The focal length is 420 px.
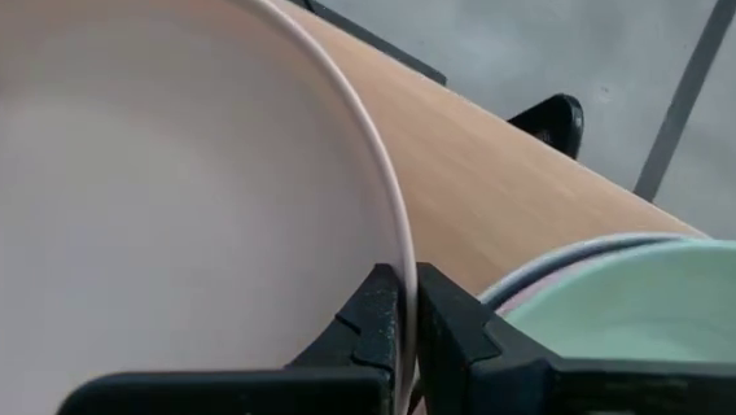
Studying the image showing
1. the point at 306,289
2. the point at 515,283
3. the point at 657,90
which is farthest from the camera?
the point at 657,90

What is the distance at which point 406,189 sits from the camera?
0.159m

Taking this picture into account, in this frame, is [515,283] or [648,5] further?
[648,5]

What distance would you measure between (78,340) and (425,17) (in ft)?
4.209

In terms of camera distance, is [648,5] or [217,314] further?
[648,5]

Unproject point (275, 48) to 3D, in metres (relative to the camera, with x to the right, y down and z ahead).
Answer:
(-0.026, -0.045, 0.118)

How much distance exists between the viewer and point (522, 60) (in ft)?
4.152

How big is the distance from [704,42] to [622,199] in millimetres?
1624

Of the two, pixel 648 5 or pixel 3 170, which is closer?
pixel 3 170

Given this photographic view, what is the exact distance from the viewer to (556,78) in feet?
4.190

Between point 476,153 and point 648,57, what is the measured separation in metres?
1.502

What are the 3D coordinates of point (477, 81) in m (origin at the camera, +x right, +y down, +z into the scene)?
(0.324, -0.374, 1.243)

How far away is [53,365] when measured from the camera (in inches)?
5.17

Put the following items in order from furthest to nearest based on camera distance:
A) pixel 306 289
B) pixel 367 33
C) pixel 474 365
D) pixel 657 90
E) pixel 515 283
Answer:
pixel 657 90 > pixel 367 33 > pixel 515 283 > pixel 306 289 > pixel 474 365

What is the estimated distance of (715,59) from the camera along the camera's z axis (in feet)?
4.441

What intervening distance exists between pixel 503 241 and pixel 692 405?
12.9 centimetres

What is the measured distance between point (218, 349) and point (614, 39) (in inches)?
60.81

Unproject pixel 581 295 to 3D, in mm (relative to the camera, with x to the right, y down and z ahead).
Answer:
(67, 27, 132)

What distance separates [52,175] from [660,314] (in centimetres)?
20.8

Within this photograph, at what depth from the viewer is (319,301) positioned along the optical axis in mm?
121

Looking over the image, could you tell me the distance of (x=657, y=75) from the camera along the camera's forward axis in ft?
4.341

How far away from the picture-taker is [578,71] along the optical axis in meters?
1.288

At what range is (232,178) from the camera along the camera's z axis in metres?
0.130
